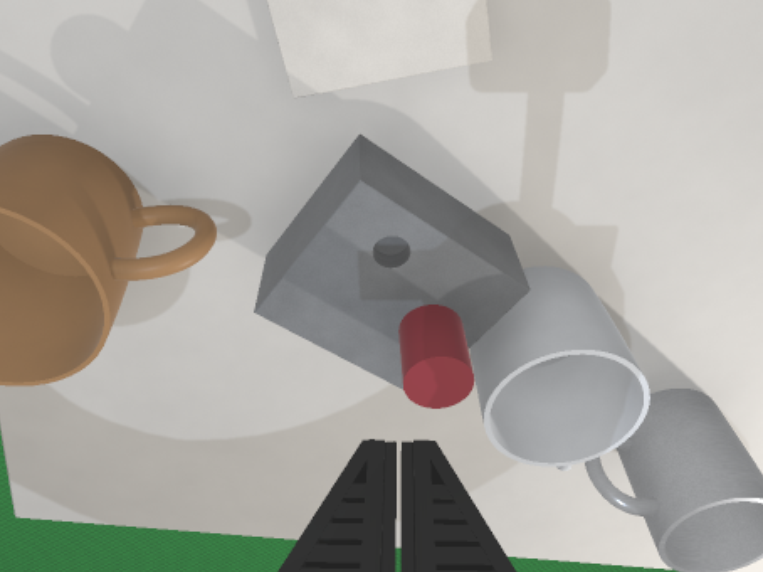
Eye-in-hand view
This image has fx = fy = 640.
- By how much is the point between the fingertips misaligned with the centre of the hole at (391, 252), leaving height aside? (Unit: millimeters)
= 64
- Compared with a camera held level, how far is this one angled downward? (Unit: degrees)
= 54
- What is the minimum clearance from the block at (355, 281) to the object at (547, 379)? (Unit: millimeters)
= 12
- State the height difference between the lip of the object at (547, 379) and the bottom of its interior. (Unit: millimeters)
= 72
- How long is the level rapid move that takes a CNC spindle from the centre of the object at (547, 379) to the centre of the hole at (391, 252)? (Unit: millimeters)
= 126
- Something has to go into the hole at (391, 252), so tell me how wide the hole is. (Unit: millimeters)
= 18
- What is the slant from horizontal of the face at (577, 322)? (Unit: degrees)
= 89
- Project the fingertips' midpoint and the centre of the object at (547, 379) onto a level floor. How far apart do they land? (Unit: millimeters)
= 180
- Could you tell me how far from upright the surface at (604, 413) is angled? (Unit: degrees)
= 1
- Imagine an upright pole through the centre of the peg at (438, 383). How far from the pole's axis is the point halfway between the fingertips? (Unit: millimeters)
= 116
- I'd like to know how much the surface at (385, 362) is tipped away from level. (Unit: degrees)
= 0
